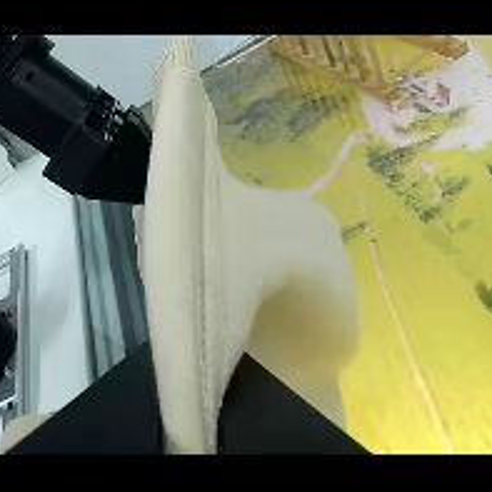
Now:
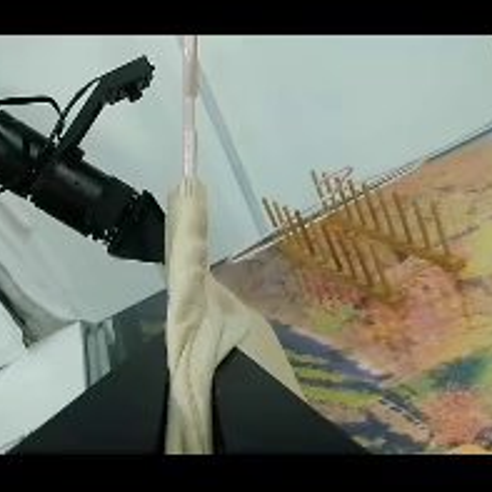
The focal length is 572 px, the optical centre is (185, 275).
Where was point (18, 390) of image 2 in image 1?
[8, 209]
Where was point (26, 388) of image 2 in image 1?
[15, 206]
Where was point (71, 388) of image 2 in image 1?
[59, 203]
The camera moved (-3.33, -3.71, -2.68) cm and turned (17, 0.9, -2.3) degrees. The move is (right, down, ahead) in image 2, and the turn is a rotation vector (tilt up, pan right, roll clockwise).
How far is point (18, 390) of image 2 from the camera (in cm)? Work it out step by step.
Match in image 1: (8, 209)
Lens distortion: small
With the camera's turn undone = (8, 209) rotated by (-17, -0.9, 2.3) degrees = (-4, 373)
Shift in x = -4 − 18 = -22 px
Pixels from centre = -4 − 185 = -189 px
Depth = (focal length × move right − pixels from centre × move ahead) / shift = (572 × (-3.33) − (-189) × (-2.68)) / (-22) = (-1904.76 − 506.52) / (-22) = -2411.28 / (-22) = 109.6 cm
